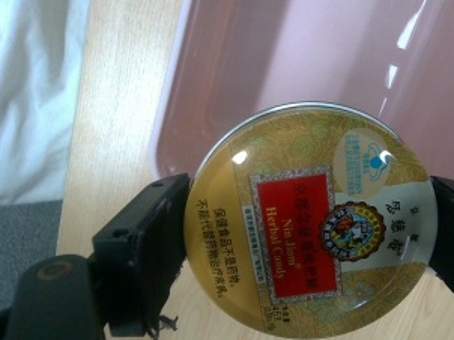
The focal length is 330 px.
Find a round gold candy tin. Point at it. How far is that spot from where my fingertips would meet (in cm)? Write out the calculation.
Where the fingertips would meet: at (298, 199), depth: about 11.2 cm
Round gold candy tin: at (313, 221), depth: about 8.4 cm
Ahead = object depth - fingertip depth = 8.4 - 11.2 = -2.8 cm
Right of the fingertips: about 0.1 cm
Down from the fingertips: about 0.4 cm
Distance = sqrt(ahead^2 + right^2 + down^2) = sqrt((-2.8)^2 + 0.1^2 + 0.4^2) = 2.8 cm
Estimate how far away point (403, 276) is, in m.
0.088
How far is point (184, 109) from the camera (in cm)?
24.2
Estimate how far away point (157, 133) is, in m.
0.247
